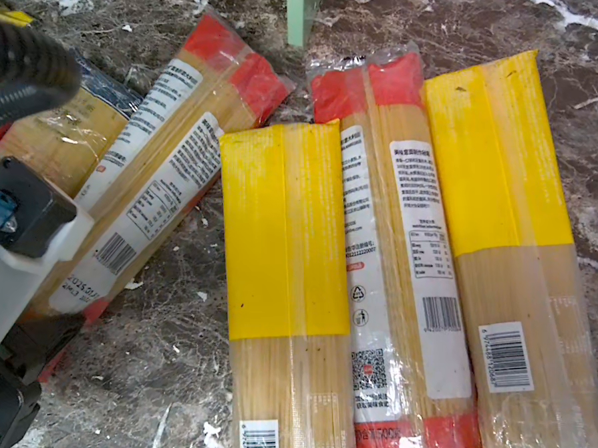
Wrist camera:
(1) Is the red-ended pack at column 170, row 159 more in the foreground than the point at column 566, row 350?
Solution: No
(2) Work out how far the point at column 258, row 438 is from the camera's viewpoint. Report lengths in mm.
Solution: Roughly 256 millimeters
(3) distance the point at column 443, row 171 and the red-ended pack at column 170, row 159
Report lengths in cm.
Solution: Roughly 19.4 centimeters
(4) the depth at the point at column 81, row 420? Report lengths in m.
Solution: Roughly 0.294 meters
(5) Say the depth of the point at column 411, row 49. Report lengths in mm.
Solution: Roughly 371 millimeters
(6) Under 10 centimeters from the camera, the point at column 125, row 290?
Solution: No
